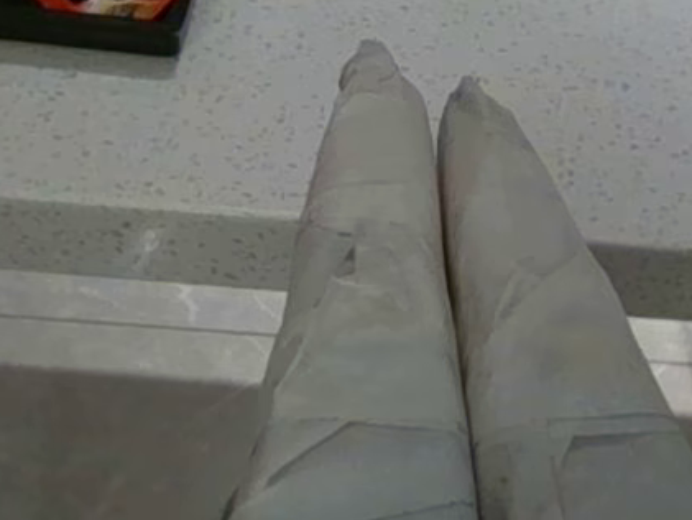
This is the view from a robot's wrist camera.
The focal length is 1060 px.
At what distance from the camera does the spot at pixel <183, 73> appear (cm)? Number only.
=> 40.0
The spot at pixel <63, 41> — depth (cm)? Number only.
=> 40.0
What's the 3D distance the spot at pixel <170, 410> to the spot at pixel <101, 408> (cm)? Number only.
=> 8.0
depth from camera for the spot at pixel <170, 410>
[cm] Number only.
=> 126.5
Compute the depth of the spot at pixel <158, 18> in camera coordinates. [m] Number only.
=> 0.407
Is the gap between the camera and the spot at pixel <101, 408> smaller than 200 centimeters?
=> yes
